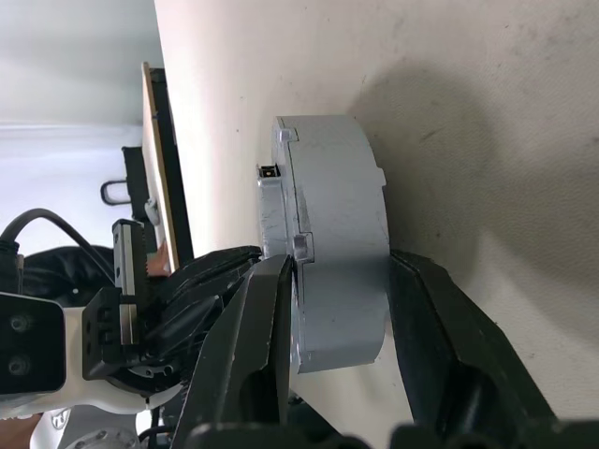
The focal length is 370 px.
Operator: which one closer to camera, the spot at [526, 339] or the spot at [287, 80]?
Robot: spot at [526, 339]
Operator: which one closer to camera, the spot at [551, 68] or the spot at [423, 85]?
Robot: spot at [551, 68]
Operator: which one closer to camera, the spot at [345, 388] or the spot at [428, 33]?
Robot: spot at [428, 33]
Operator: Quick one: depth of the spot at [142, 274] in inches? Digits only.
Robot: 6.7
Operator: How far do you reckon the spot at [345, 388] is from the spot at [428, 33] in inches? Digits only.
Robot: 6.3
Operator: Not the pixel distance, the real one: how far is the spot at [423, 85] from the spot at [142, 274] in inches? Digits only.
Robot: 5.6
